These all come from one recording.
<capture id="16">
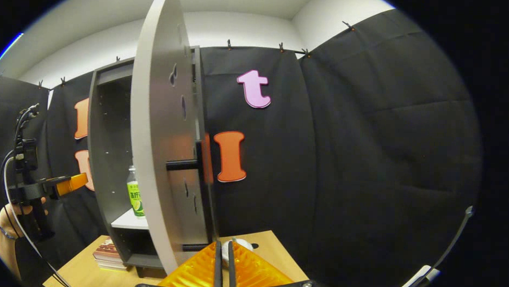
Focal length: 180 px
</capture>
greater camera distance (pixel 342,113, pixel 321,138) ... Pixel 321,138.
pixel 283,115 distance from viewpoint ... 110.0 centimetres.
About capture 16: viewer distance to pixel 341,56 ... 81.1 centimetres.
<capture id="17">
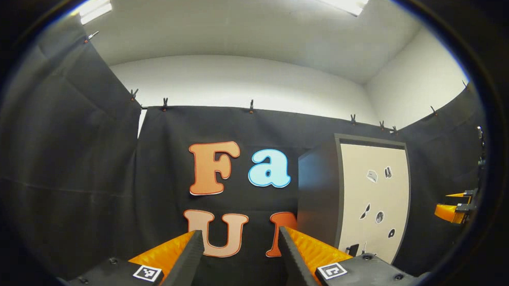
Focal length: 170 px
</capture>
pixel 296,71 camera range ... 175.2 centimetres.
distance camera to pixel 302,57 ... 176.1 centimetres.
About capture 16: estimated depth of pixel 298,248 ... 106.9 centimetres.
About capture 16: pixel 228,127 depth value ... 102.5 centimetres.
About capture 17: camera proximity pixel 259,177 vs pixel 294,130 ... Pixel 259,177.
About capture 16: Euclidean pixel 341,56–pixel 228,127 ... 85.6 centimetres.
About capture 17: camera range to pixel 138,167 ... 72.9 centimetres.
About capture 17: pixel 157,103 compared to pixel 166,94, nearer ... Pixel 157,103.
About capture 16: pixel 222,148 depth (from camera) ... 100.7 centimetres.
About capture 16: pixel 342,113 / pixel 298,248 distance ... 109.4 centimetres.
